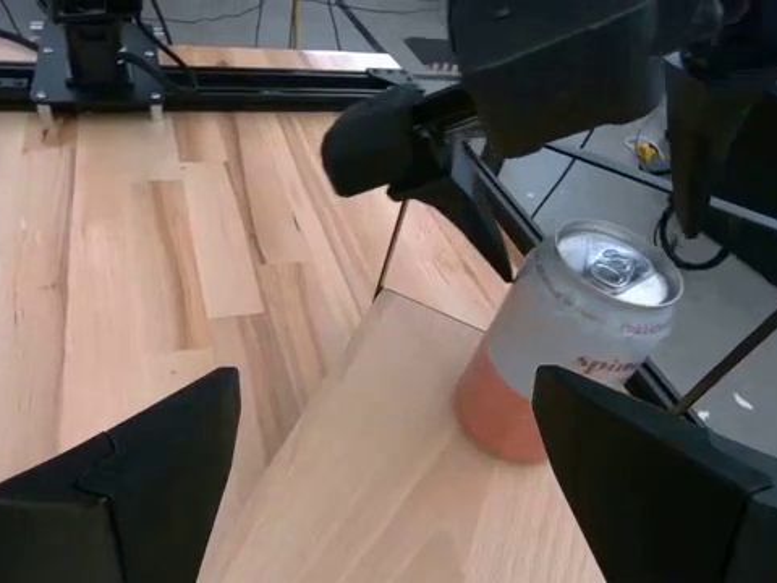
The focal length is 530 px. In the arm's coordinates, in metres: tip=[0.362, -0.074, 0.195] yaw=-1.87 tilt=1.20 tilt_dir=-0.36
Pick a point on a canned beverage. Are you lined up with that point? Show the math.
Canned beverage: at (583, 318)
Spot straight below the gripper: below the image
Gap right in the image ≈ 0.099 m
Gap up in the image ≈ 0.088 m
Image right, in the arm's axes = (cos(yaw), sin(yaw)) = (cos(-1.87), sin(-1.87)) = (-0.295, -0.956)
Image up, in the arm's axes = (-sin(yaw), cos(yaw)) = (0.956, -0.295)
Move = gap right · image right + gap up · image up = 0.099 · (-0.295, -0.956) + 0.088 · (0.956, -0.295) = (0.055, -0.121) m
Target = tip + move = (0.362, -0.074) + (0.055, -0.121) = (0.417, -0.195) m
Distance to move = √(0.055² + (-0.121)²) = 0.133 m
Lined up (within 0.02 m)? 0.133 ≥ 0.02, so no
